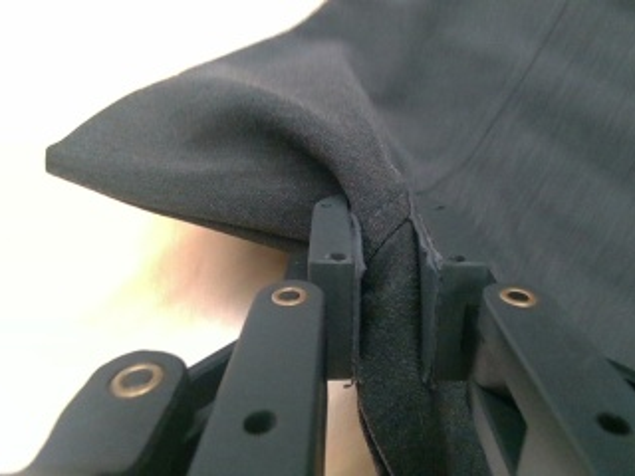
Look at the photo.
Question: From the skirt located at (376, 258), how far is the spot at pixel (473, 211)?
Answer: 112 mm

Question: From where this photo was taken, how far away is the spot at pixel (481, 296)?
Answer: 83 mm

Question: From the camera's point of view, is the spot at pixel (282, 342) or the skirt located at (376, 258) farther away?
Answer: the skirt located at (376, 258)

Question: Given the spot at pixel (536, 54) and the spot at pixel (538, 268), return the one farther from the camera.
Answer: the spot at pixel (536, 54)

Question: what is distance of the spot at pixel (60, 322) to the camera
Answer: 195 mm

